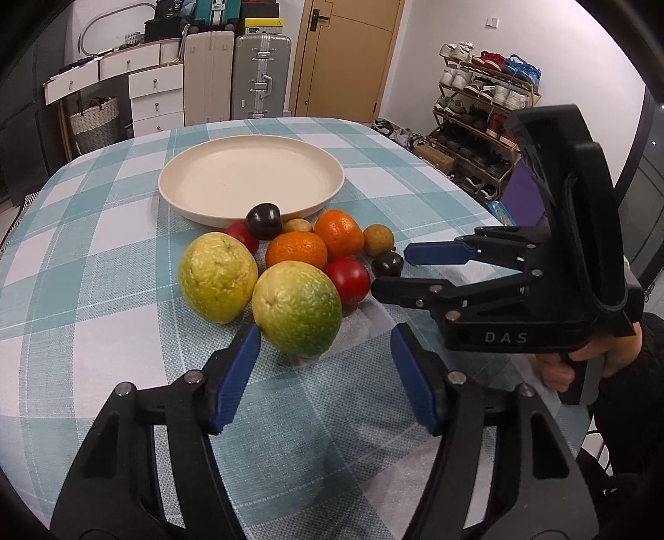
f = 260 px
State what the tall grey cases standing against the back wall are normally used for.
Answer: They are suitcases, used for carrying clothes and belongings when travelling.
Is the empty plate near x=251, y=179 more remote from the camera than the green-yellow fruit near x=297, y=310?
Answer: Yep.
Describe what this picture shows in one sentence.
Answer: Black gripper jaws with blue pads face a cluster of assorted fruit beside an empty cream plate on a checkered tablecloth, with another hand-held gripper on the right and suitcases, a door and a shoe rack in the background.
